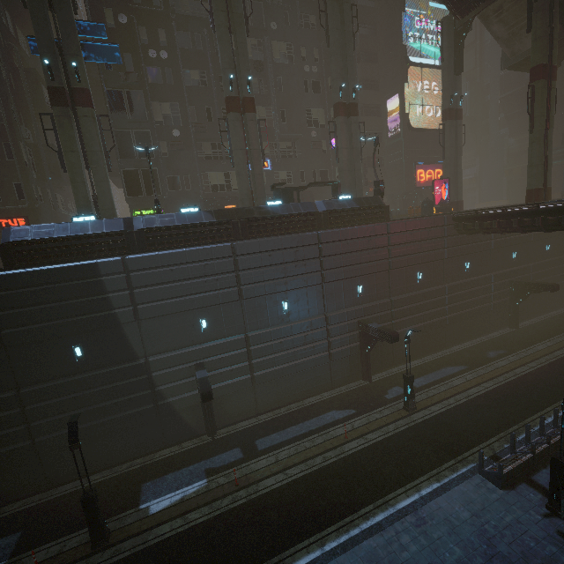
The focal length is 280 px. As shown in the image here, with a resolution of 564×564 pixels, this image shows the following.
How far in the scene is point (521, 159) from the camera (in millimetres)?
49094

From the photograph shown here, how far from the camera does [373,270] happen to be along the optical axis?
21469 mm

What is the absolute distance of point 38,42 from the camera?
53.2 feet

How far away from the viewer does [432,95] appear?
3403 centimetres

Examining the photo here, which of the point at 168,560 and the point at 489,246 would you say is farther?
the point at 489,246

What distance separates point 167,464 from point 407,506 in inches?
496

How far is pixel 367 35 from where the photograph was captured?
33.5 m

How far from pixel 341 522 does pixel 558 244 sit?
1411 inches

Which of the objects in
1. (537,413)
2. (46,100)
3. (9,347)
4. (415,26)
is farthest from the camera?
(415,26)

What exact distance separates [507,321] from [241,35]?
34.7 m

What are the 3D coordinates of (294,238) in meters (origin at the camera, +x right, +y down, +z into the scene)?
(0.85, -2.91, 18.78)

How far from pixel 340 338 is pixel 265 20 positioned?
99.9ft

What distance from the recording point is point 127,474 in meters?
15.8

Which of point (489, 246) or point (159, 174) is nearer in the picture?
point (159, 174)

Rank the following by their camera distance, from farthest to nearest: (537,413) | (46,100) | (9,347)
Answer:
(46,100), (537,413), (9,347)

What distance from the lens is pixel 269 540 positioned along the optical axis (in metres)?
11.5

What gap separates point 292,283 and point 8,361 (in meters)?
15.7

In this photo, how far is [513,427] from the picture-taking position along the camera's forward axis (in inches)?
620

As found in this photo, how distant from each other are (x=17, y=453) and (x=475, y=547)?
69.6 feet

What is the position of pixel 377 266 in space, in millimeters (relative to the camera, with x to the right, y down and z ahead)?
(7316, -1180, 21578)

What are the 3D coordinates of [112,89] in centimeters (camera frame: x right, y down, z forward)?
(-1334, -1514, 2217)

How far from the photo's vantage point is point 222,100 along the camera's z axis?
26.5m

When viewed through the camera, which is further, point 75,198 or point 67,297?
point 75,198
